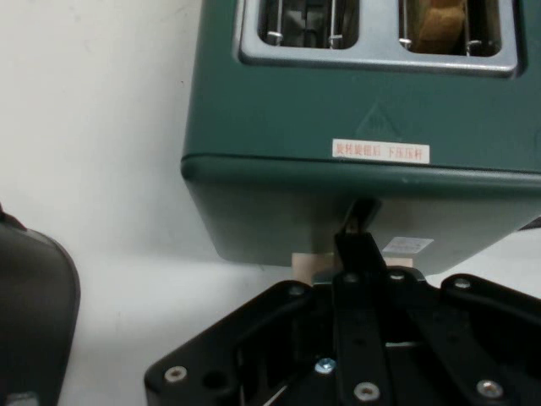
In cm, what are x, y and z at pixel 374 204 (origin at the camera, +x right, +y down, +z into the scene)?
(3.5, 0.1, 17.4)

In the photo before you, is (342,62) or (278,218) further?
(278,218)

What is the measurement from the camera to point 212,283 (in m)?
0.309

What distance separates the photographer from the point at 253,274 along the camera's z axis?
310 millimetres

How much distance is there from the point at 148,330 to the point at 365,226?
0.162 metres

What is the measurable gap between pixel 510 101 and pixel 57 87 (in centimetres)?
29.1

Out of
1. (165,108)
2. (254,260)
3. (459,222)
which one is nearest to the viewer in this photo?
(459,222)

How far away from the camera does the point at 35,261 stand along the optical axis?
25.9cm

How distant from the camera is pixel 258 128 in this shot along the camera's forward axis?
164mm

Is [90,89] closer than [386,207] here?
No

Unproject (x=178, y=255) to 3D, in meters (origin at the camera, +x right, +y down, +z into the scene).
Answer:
(-0.057, 0.033, 0.314)

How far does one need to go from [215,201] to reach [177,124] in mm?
171

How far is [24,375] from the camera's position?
246 millimetres

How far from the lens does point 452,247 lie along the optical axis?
0.744 ft

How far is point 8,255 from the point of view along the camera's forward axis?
234mm

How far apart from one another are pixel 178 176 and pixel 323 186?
18.3cm

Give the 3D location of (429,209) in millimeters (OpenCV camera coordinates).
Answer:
(54, 2, 175)

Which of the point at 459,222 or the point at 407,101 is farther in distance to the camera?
the point at 459,222

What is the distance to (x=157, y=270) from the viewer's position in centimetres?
31.1

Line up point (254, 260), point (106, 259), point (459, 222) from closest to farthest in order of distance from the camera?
point (459, 222)
point (254, 260)
point (106, 259)

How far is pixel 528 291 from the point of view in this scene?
30.8 cm

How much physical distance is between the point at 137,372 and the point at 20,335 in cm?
7.6

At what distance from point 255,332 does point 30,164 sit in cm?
26.2
